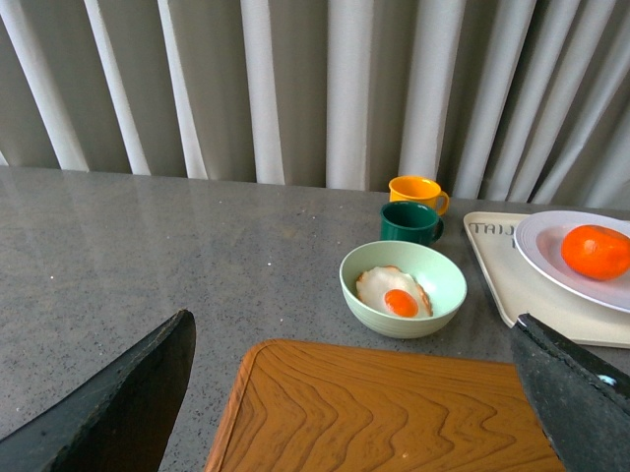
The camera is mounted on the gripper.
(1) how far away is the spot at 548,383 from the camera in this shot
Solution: The camera is 8.4 cm from the spot at 548,383.
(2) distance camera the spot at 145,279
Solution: It's about 48.3 cm away.
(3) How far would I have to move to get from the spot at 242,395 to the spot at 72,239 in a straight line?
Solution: Just about 39.2 cm.
